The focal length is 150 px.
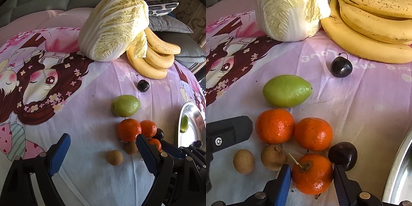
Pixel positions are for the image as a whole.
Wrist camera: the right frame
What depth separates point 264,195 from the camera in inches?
2.67

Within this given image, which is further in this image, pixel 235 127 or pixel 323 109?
pixel 323 109

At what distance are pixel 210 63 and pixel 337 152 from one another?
12.06 inches

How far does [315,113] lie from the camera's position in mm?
165

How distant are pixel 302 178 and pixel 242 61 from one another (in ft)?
0.723

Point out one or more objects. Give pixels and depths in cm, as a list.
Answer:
- cartoon-print cloth [366, 96]: 16.8 cm
- steel plate [397, 176]: 9.6 cm

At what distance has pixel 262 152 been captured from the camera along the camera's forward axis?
0.129 meters

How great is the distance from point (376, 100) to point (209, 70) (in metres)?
0.305

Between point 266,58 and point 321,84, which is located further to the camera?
point 266,58

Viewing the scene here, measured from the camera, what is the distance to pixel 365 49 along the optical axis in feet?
0.638

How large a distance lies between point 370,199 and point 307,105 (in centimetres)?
12.6

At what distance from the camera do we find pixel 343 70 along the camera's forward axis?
178mm

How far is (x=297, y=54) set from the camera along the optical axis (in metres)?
0.218

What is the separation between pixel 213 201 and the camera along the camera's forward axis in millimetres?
115

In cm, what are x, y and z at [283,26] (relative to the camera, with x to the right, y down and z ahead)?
(-3.8, -12.0, 19.8)

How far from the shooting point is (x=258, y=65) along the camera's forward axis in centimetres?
21.9

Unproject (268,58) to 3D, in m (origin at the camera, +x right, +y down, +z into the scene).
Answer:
(-0.067, -0.076, 0.225)

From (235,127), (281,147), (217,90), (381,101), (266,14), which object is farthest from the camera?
(217,90)
